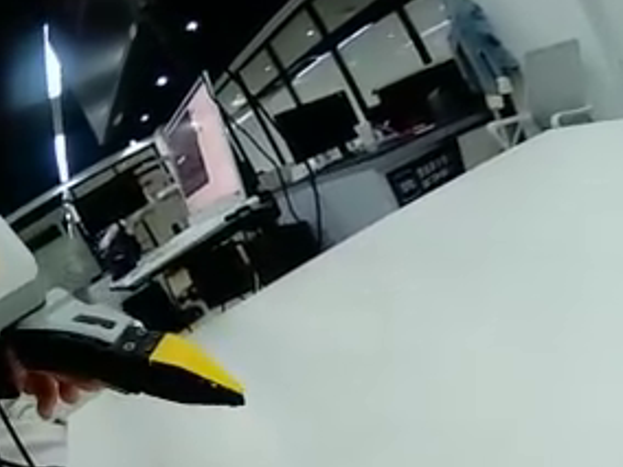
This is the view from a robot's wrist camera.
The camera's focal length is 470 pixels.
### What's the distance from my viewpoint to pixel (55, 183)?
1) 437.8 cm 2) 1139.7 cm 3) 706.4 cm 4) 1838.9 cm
1

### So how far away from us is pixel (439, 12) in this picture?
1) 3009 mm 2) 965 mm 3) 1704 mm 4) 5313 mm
1

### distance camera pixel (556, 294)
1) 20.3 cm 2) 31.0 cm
2

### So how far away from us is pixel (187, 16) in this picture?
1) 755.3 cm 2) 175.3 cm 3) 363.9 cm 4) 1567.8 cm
3

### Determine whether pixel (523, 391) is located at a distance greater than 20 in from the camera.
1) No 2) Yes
1

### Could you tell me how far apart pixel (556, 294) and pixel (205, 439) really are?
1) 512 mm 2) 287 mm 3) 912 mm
2

